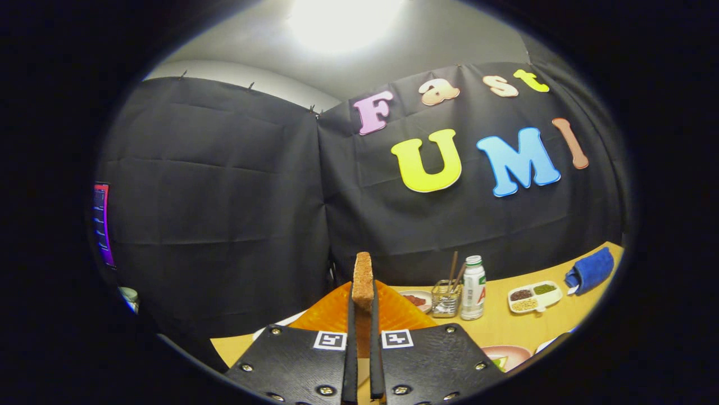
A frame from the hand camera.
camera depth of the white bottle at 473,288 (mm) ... 335
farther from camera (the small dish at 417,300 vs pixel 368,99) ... pixel 368,99
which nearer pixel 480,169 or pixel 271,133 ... pixel 480,169
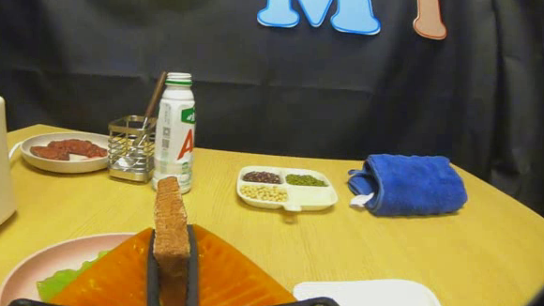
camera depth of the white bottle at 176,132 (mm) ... 429
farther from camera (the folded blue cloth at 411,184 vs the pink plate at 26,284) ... folded blue cloth
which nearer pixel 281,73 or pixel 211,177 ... pixel 211,177
